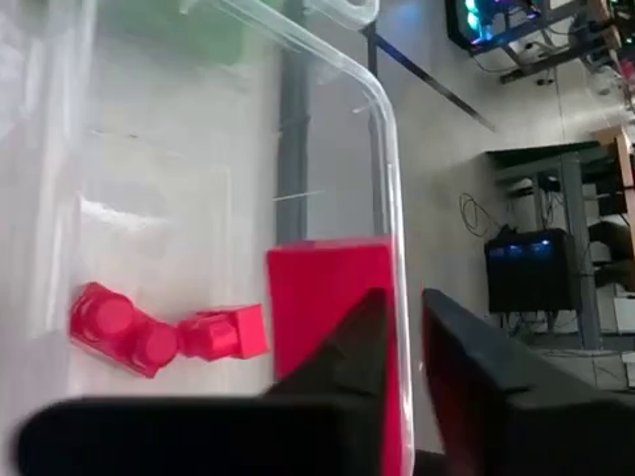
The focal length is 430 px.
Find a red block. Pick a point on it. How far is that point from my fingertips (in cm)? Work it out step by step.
Where the fingertips would meet: pixel (396, 311), depth ~ 10.9 cm
Red block: pixel (111, 325), depth ~ 24.6 cm
Ahead = object depth - fingertip depth = 24.6 - 10.9 = 13.7 cm
Right of the fingertips ~ -15.1 cm
Down from the fingertips ~ 3.2 cm
Distance = sqrt(ahead**2 + right**2 + down**2) = sqrt(13.7**2 + (-15.1)**2 + 3.2**2) = 20.6 cm
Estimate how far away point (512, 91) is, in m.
3.41
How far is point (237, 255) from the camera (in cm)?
35.7
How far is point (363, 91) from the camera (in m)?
0.27
